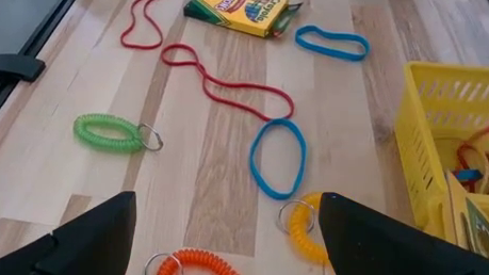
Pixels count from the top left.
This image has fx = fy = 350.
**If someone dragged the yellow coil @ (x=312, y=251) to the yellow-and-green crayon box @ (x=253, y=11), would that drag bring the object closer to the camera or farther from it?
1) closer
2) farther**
2

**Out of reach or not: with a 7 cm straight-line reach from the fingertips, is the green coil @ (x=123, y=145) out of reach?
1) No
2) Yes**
2

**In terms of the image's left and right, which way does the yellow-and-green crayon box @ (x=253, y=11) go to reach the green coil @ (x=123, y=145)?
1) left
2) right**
1

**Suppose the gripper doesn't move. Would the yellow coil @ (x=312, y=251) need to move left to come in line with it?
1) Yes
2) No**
1

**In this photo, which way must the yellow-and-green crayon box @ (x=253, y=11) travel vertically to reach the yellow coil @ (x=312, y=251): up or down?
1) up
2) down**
2

